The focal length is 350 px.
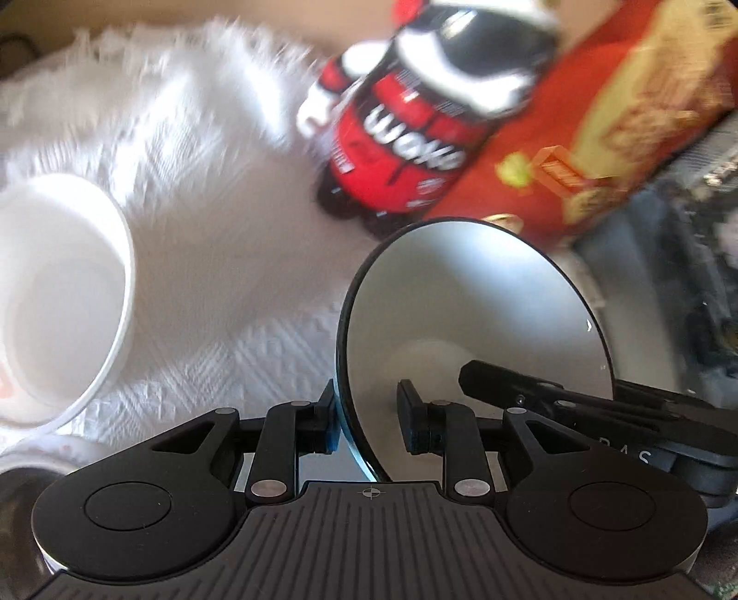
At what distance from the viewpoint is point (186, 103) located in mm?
201

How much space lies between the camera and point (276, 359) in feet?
0.760

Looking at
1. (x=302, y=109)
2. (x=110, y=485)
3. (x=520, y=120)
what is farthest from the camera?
(x=302, y=109)

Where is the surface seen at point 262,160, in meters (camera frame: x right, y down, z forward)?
(-0.086, -0.115, 0.252)

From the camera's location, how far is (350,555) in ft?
0.143

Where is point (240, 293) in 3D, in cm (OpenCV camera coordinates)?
(-9.3, -0.7, 23.6)

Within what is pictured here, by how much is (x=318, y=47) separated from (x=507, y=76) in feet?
0.544

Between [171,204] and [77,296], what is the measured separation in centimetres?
10.0

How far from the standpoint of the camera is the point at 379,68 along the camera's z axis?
0.170 metres

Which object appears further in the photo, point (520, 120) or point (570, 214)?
point (570, 214)

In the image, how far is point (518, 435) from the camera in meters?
0.076

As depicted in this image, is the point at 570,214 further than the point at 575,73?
Yes

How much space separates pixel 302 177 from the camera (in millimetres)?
283

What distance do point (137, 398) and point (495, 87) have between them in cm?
28.1

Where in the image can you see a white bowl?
(60, 296)

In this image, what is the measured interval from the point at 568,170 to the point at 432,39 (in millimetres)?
121

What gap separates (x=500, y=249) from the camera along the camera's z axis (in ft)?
0.548

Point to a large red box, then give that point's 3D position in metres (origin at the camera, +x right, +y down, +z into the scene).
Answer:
[600,129], at (0.137, -0.103, 0.151)

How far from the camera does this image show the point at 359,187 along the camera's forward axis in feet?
0.785
